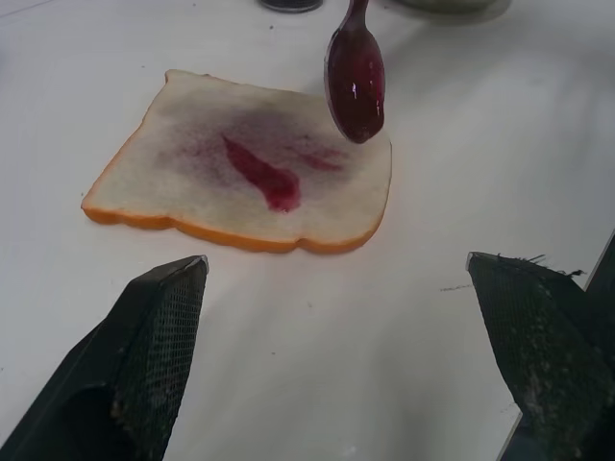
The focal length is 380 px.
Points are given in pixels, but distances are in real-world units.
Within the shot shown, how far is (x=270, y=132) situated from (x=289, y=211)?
50 millimetres

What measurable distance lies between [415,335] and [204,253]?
0.091 m

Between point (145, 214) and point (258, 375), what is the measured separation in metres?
0.082

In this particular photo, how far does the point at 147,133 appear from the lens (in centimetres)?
18.6

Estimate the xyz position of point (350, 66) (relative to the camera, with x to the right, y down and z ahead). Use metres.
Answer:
(0.016, -0.061, 0.138)

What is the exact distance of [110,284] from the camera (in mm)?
150

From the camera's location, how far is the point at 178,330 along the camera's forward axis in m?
0.081

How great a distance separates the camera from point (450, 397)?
0.132 meters

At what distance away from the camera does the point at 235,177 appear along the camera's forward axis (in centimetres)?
17.5

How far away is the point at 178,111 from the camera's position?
196 mm

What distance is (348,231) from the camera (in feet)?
0.536

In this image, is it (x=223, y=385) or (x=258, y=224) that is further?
(x=258, y=224)

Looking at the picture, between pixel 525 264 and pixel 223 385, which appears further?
pixel 223 385

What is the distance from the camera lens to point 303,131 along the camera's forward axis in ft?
0.636

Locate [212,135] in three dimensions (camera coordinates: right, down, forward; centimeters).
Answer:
(-4.6, -4.9, 18.8)

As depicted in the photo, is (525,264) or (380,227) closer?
(525,264)

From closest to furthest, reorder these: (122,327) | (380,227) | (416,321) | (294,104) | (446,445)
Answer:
1. (122,327)
2. (446,445)
3. (416,321)
4. (380,227)
5. (294,104)

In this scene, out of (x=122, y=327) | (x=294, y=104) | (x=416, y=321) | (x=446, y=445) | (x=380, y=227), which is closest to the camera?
(x=122, y=327)

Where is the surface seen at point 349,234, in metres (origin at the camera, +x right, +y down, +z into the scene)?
(0.019, 0.000, 0.163)

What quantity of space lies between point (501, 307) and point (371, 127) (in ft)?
0.292

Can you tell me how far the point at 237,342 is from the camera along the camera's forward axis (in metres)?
0.140

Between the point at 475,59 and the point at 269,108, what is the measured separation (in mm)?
157

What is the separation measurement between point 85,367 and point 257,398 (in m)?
0.081
